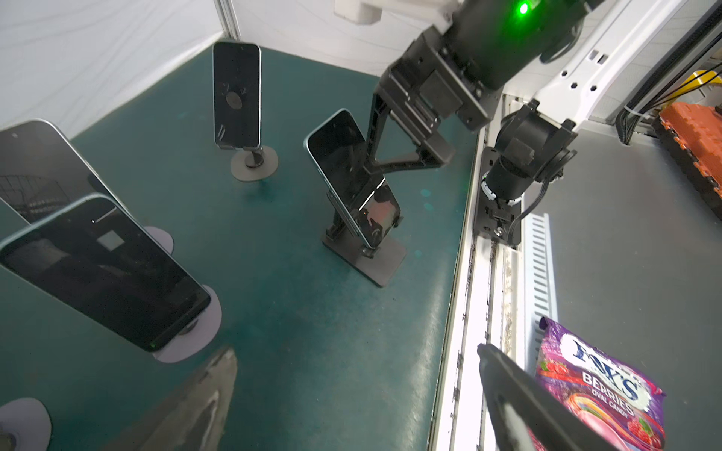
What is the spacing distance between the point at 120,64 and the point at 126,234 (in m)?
0.525

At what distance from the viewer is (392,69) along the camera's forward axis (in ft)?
0.517

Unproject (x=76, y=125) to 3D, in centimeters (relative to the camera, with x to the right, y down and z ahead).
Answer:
(-53.4, -16.3, 48.0)

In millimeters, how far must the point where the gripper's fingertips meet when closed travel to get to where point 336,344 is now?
232

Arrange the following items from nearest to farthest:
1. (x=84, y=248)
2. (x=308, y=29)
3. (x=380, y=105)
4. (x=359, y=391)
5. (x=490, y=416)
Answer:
(x=490, y=416)
(x=380, y=105)
(x=84, y=248)
(x=359, y=391)
(x=308, y=29)

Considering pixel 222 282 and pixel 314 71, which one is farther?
pixel 314 71

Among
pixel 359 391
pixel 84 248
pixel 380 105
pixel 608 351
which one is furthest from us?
pixel 608 351

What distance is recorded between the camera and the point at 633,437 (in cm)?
24.7

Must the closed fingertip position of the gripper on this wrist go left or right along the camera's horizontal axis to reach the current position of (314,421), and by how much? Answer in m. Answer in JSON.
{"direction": "left", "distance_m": 0.045}

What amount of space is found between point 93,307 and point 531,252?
51.3cm

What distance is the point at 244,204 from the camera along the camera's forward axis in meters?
0.407

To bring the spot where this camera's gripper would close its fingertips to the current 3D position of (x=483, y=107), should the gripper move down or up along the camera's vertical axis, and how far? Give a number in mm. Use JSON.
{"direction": "up", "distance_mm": 113}

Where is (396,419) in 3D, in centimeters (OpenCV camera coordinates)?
(4.2, 20.3, 27.1)

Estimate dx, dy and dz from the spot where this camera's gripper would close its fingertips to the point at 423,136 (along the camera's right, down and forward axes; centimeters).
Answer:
(4.4, -10.0, 7.2)

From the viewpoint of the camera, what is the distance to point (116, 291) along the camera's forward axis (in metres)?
0.214

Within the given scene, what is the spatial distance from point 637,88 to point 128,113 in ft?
3.409

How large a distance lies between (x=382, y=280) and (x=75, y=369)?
1.186 ft

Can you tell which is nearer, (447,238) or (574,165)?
(447,238)

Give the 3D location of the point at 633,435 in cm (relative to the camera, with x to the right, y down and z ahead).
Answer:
(27.1, 20.1, 24.8)

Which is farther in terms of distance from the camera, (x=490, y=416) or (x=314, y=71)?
(x=314, y=71)

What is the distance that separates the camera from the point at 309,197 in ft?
1.379

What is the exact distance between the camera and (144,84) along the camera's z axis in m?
0.566

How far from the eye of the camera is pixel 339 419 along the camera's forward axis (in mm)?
268

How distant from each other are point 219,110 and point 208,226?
166 millimetres

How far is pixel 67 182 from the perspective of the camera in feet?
0.837

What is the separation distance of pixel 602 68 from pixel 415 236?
284 mm

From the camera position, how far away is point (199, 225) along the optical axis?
1.256ft
